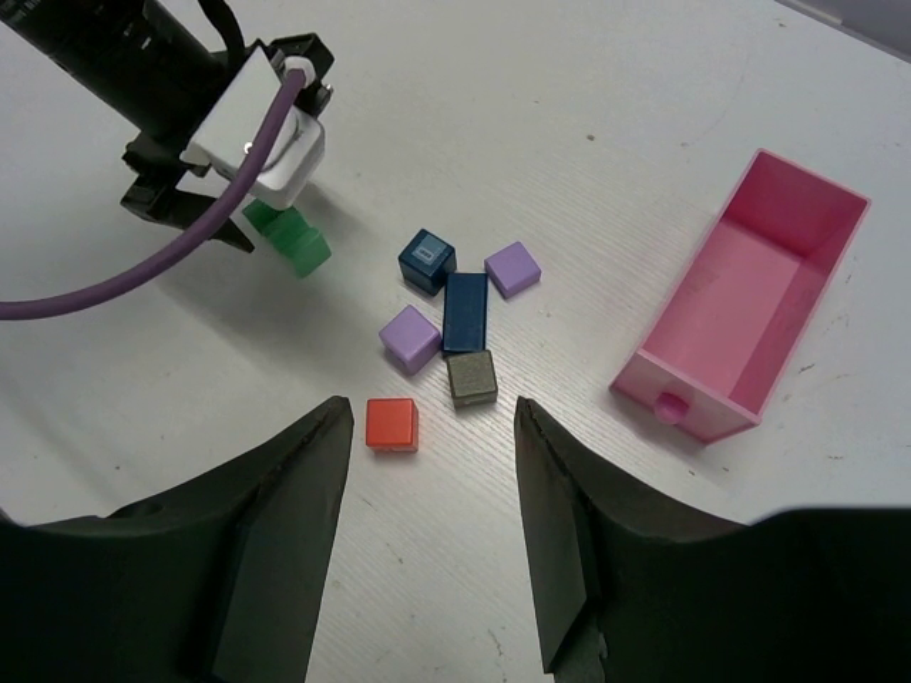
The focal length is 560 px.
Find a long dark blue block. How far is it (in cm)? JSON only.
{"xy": [466, 288], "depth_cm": 39.1}
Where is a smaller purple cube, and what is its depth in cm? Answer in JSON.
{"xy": [409, 337], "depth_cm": 36.5}
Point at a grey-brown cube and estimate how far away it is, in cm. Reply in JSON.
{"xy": [473, 377], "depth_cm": 35.5}
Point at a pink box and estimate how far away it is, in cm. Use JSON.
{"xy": [709, 362], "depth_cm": 37.9}
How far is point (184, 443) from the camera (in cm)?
37.8
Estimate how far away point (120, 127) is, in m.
0.47
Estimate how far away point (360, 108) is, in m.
0.47
